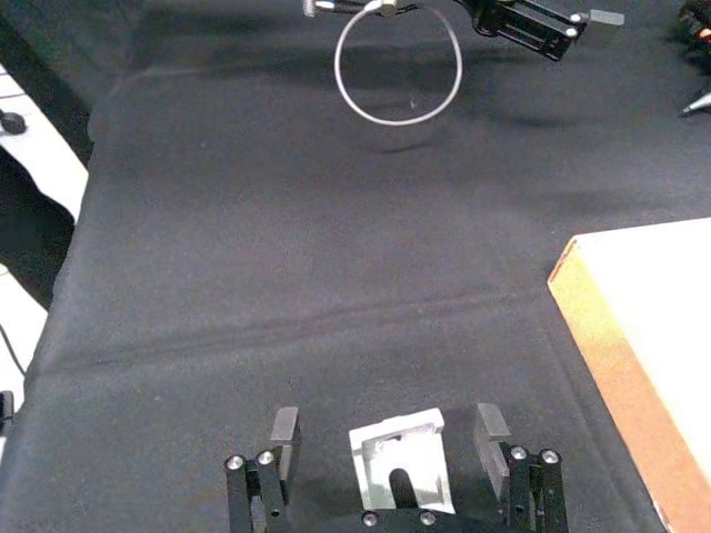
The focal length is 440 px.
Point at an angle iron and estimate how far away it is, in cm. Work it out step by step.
Location: (400, 453)
Opposite edges: (355, 472), (445, 461)
Apparent size = √((445 - 355)² + (472 - 461)²) = 91 px
Actual size ≈ 3.6 cm
Distance from the camera = focal length · actual size / apparent size = 440 · 3.6 / 91 = 17.4 cm
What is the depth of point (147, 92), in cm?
35.5
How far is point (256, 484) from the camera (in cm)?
13.0
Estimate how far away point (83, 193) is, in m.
0.292
